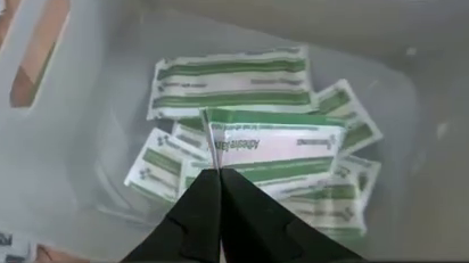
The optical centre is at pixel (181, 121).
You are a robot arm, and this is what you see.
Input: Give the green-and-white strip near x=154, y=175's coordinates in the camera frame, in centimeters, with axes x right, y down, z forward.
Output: (-1.6, 2.8, 18.6)
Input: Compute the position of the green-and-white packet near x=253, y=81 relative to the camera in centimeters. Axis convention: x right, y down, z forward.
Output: (3.5, -2.1, 19.6)
